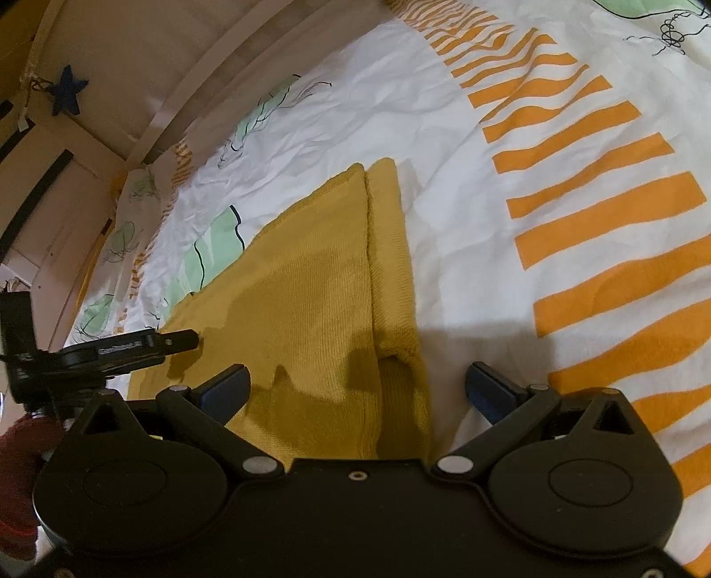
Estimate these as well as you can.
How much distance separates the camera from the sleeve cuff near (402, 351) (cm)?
13.9 cm

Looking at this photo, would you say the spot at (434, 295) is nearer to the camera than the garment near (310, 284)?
yep

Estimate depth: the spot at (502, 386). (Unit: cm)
9.3 cm

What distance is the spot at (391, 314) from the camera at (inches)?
5.9 in

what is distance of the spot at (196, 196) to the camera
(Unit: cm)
62.0 cm

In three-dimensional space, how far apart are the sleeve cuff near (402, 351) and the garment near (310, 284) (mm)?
75 mm

